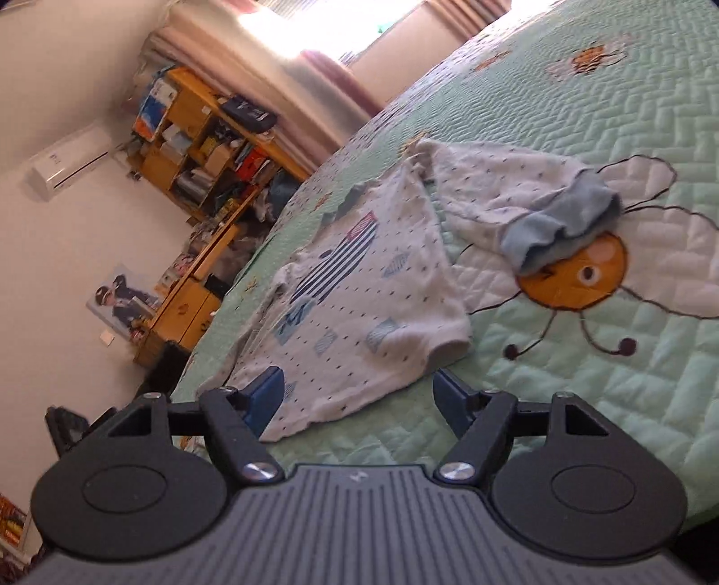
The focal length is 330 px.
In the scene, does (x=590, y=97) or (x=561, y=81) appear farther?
(x=561, y=81)

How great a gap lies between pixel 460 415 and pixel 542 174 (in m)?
0.182

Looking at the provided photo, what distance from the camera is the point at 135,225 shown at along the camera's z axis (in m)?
2.177

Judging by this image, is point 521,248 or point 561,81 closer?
point 521,248

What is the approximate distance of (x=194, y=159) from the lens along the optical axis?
234.8cm

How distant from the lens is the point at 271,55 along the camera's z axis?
2.038 m

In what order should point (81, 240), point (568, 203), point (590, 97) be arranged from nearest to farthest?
1. point (568, 203)
2. point (590, 97)
3. point (81, 240)

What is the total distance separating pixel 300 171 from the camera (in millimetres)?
2401

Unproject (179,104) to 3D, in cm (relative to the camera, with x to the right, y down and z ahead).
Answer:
(-138.6, -144.9, 201.1)

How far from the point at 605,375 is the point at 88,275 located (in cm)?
252.4

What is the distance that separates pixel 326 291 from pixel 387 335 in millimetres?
171

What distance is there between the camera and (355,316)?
29.0 centimetres

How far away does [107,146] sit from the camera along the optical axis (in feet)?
6.917

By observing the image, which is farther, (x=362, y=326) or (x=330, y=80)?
(x=330, y=80)

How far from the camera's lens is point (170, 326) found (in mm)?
1547

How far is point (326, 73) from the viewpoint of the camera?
6.836 feet

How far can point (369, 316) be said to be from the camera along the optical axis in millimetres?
270

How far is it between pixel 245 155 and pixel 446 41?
5.705ft

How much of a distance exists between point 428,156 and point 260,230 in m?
2.415

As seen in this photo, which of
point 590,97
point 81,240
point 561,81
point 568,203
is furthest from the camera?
point 81,240

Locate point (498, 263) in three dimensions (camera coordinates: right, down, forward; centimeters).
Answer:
(8.5, -1.8, 19.3)

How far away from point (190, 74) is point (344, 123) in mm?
1362

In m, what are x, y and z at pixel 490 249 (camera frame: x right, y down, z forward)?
(0.083, -0.028, 0.204)
